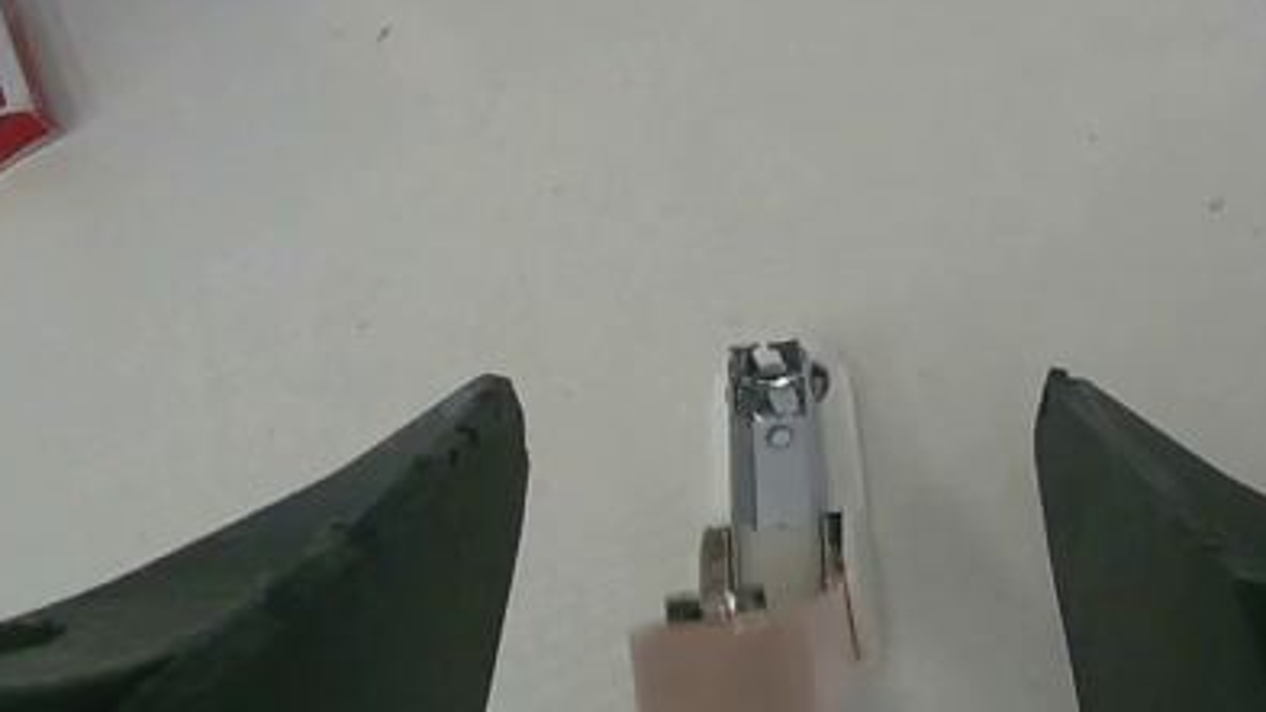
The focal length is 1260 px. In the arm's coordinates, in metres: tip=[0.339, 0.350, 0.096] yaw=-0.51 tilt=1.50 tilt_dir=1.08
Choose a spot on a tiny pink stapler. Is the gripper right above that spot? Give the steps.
Tiny pink stapler: at (774, 555)
Where the gripper would land: (877, 626)
Error right in the picture ≈ -0.014 m
Error up in the picture ≈ 0.007 m
Picture right, in the arm's axes = (cos(yaw), sin(yaw)) = (cos(-0.51), sin(-0.51)) = (0.873, -0.488)
Picture up, in the arm's axes = (-sin(yaw), cos(yaw)) = (0.488, 0.873)
Move = error right × picture right + error up × picture up = -0.014 × (0.873, -0.488) + 0.007 × (0.488, 0.873) = (-0.009, 0.013) m
Target = tip + move = (0.339, 0.350) + (-0.009, 0.013) = (0.330, 0.363) m
Length of the move = √((-0.009)² + 0.013²) = 0.016 m
Lined up (within 0.02 m)? 0.016 < 0.02, so yes
